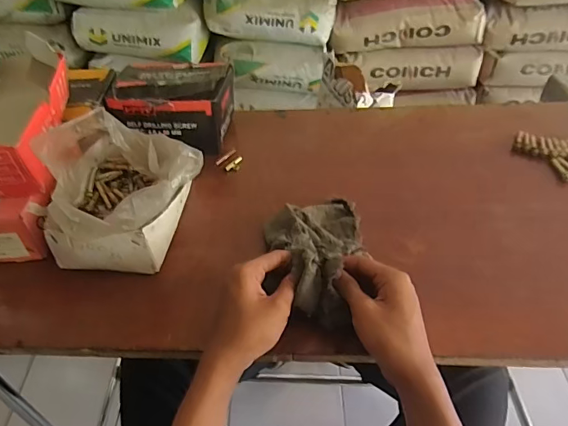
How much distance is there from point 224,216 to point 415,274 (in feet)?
0.84

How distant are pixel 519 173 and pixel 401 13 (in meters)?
0.73

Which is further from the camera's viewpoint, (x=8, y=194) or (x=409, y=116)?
(x=409, y=116)

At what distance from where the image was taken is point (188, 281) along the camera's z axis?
1.685 feet

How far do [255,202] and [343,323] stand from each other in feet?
0.79

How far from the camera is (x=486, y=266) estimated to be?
0.54 metres

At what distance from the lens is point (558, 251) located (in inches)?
22.14

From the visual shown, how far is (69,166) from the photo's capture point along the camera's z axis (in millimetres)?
537

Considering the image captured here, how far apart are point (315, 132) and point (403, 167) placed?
161 mm

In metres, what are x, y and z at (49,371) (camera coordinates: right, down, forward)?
(-0.683, 0.462, 1.171)

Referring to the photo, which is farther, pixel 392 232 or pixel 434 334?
pixel 392 232

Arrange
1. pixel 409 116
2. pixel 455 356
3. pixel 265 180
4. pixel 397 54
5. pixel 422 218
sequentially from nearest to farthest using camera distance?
pixel 455 356, pixel 422 218, pixel 265 180, pixel 409 116, pixel 397 54

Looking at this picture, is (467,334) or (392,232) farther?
(392,232)

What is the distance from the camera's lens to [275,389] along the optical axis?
44.95 inches

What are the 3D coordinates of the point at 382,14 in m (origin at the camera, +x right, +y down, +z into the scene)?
(0.252, -0.512, 1.240)

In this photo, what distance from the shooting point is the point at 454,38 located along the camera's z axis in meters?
1.28

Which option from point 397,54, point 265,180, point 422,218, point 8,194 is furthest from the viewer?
point 397,54

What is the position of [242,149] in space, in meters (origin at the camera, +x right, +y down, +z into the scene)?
(-0.070, -0.097, 0.710)

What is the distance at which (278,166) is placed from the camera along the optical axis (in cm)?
67.6

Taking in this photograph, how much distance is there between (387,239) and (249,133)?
30.7cm

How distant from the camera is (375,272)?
43.6 centimetres

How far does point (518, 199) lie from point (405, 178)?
0.15 meters

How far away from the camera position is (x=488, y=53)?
4.449ft
